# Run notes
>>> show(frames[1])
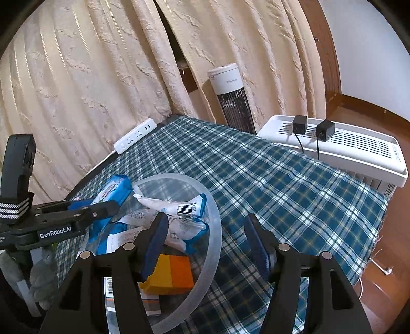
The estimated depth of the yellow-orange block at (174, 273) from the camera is 11 cm.
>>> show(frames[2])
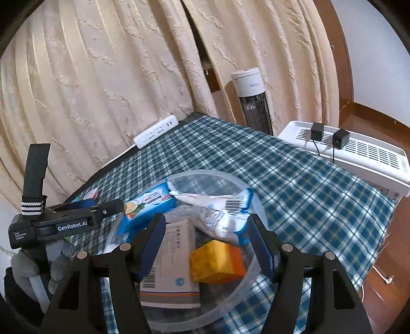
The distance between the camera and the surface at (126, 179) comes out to 41 cm.
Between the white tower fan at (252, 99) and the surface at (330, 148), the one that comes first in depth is the surface at (330, 148).
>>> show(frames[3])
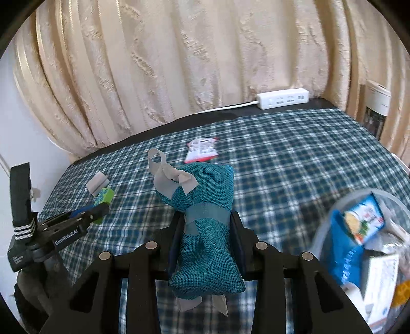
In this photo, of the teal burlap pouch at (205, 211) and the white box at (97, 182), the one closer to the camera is the teal burlap pouch.
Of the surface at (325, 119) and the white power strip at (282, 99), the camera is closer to the surface at (325, 119).
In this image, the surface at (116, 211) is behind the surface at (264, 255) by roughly 21 cm.
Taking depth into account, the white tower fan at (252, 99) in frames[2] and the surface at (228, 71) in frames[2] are 17 cm apart.
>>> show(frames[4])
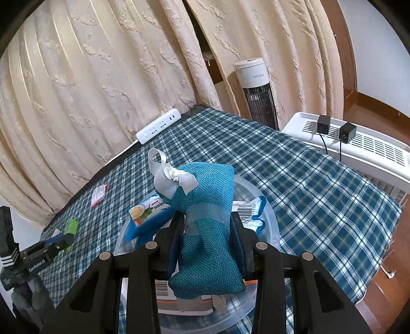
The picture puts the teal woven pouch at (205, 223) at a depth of 9 cm.
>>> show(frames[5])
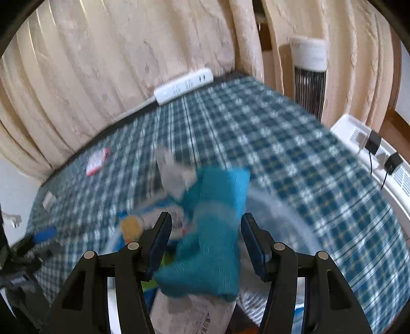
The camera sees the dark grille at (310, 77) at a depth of 34 cm.
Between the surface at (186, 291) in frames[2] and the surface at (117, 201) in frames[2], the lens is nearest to the surface at (186, 291) in frames[2].
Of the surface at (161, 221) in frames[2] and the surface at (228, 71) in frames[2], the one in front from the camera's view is the surface at (161, 221) in frames[2].
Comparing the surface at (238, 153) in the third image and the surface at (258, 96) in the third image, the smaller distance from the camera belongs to the surface at (238, 153) in the third image.
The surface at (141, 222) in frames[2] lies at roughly 20 cm from the camera.
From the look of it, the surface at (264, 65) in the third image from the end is 36 cm from the camera.
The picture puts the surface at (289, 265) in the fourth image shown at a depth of 6 cm.
